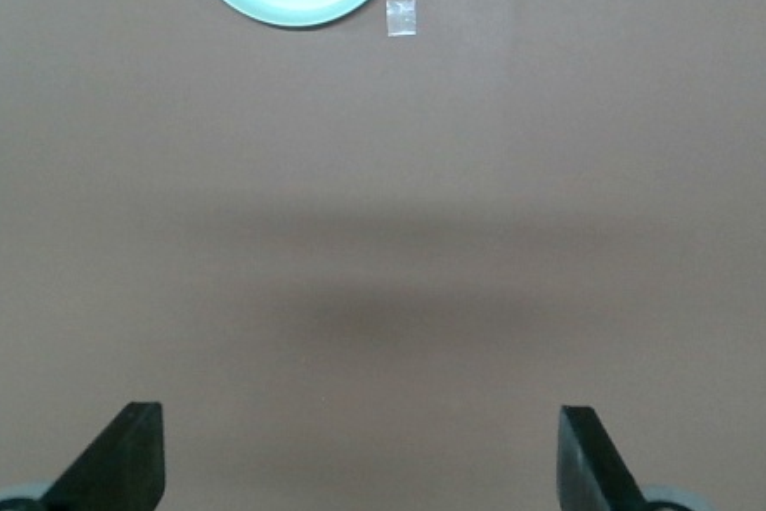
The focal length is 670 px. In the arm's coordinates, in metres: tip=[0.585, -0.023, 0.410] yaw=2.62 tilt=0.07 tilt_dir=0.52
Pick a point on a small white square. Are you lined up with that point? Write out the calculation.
Small white square: at (397, 11)
Spot straight below the gripper: (410, 167)
Gap right in the image ≈ -0.008 m
Gap up in the image ≈ 0.132 m
Image right, in the arm's axes = (cos(yaw), sin(yaw)) = (cos(2.62), sin(2.62)) = (-0.867, 0.498)
Image up, in the arm's axes = (-sin(yaw), cos(yaw)) = (-0.498, -0.867)
Move = gap right × image right + gap up × image up = -0.008 × (-0.867, 0.498) + 0.132 × (-0.498, -0.867) = (-0.059, -0.118) m
Goal = tip + move = (0.585, -0.023) + (-0.059, -0.118) = (0.526, -0.141) m
Length of the move = √((-0.059)² + (-0.118)²) = 0.132 m
Lined up (within 0.02 m)? 0.132 ≥ 0.02, so no
